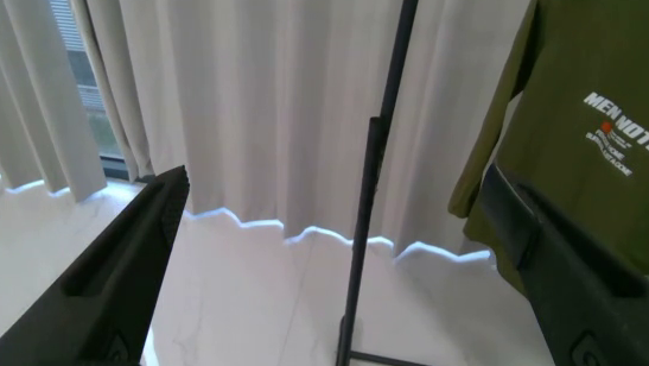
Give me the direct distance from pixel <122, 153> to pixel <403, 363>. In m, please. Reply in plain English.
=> Taking depth into account, pixel <122, 153> and pixel <403, 363> are 1.34 meters apart.
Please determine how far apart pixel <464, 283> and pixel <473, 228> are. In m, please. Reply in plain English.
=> The real-world distance between pixel <464, 283> and pixel <473, 228> is approximately 0.62 meters.
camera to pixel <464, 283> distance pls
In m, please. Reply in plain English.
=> From the look of it, pixel <464, 283> is 1.39 meters from the camera.
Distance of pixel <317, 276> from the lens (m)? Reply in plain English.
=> Looking through the camera, pixel <317, 276> is about 1.36 meters away.
